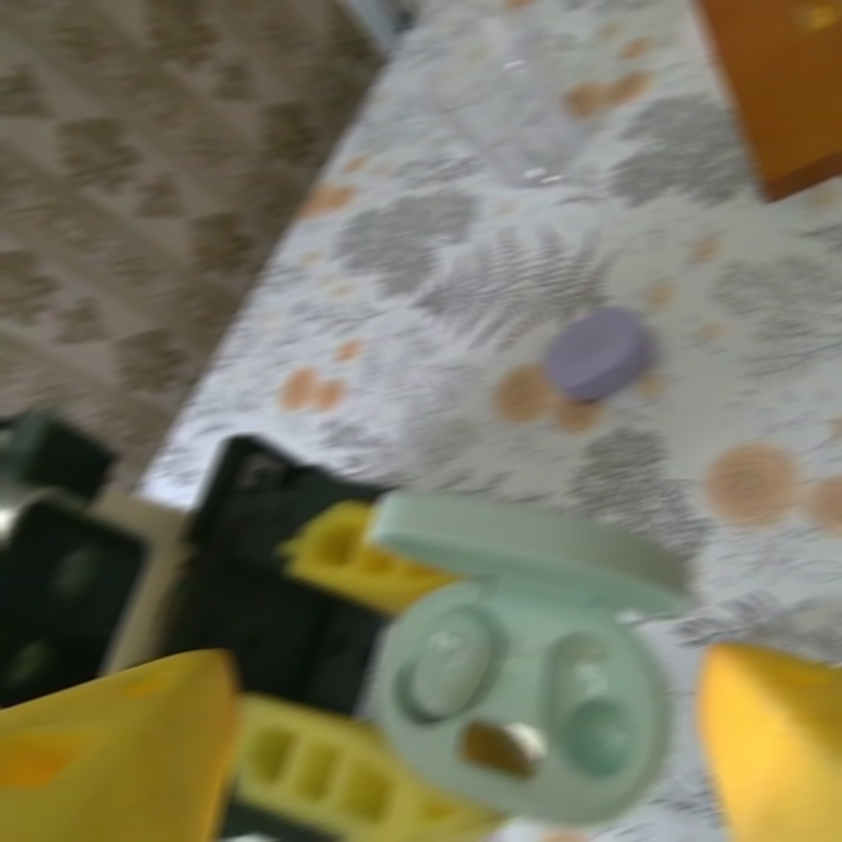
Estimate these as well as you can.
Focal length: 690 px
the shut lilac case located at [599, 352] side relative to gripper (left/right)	right
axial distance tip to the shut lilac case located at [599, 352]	28 cm
